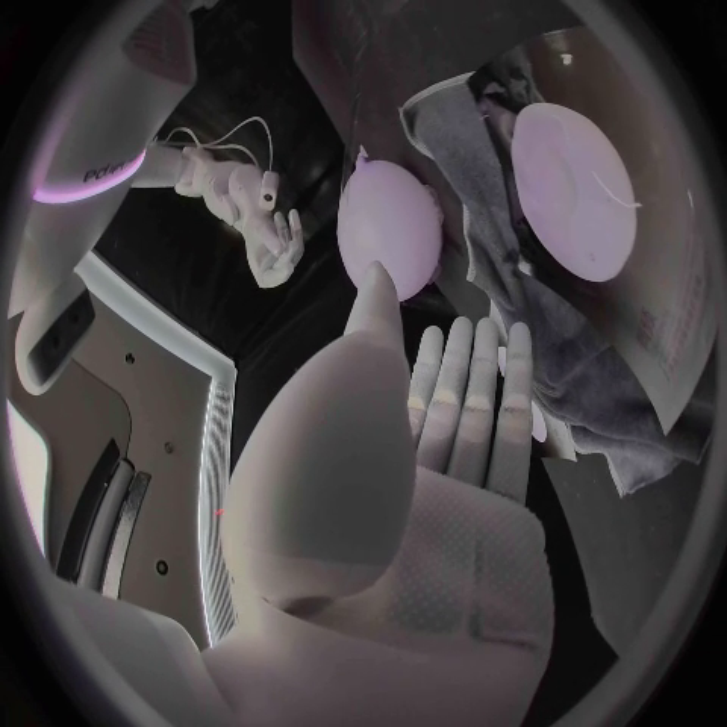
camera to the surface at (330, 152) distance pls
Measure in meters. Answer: Roughly 0.951 m from the viewpoint.
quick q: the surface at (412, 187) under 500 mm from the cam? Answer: yes
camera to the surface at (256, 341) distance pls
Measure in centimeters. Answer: Estimated at 156.2 cm.
